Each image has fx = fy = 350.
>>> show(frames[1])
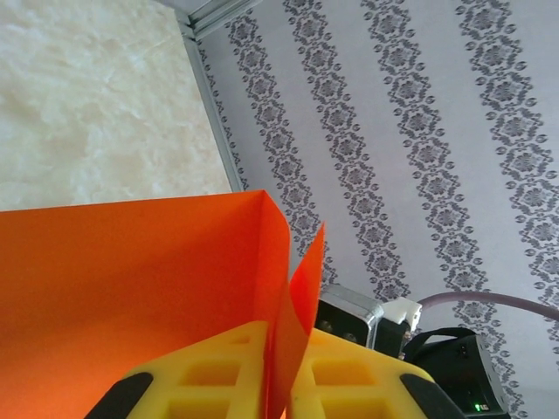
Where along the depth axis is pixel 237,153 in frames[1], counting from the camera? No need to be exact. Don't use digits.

seven hundred twenty millimetres

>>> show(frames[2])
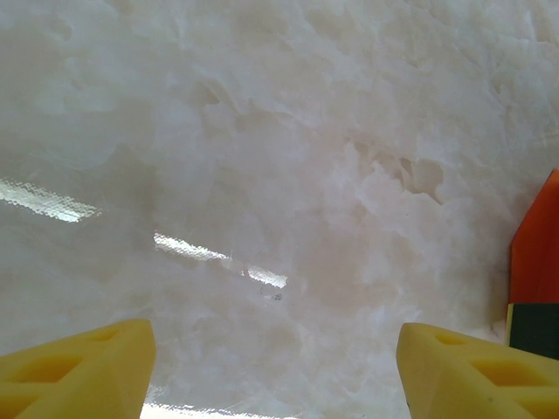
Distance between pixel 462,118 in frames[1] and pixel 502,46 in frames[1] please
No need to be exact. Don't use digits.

one hundred fourteen millimetres

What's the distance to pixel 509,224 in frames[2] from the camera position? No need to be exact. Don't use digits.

two hundred sixty-six millimetres

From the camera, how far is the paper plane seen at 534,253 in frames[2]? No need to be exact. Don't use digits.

two hundred sixty-one millimetres

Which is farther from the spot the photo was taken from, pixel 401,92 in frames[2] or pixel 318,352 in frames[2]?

pixel 401,92 in frames[2]

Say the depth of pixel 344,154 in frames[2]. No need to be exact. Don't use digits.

two hundred six millimetres

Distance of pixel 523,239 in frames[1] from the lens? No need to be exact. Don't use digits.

five hundred forty-nine millimetres

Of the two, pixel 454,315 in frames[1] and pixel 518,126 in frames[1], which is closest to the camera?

pixel 518,126 in frames[1]

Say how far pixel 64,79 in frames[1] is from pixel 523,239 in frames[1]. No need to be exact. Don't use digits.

six hundred eighty-nine millimetres

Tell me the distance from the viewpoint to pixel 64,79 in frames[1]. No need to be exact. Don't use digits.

three hundred eighty-eight millimetres

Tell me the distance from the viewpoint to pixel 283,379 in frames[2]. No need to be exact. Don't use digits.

one hundred eighty-six millimetres

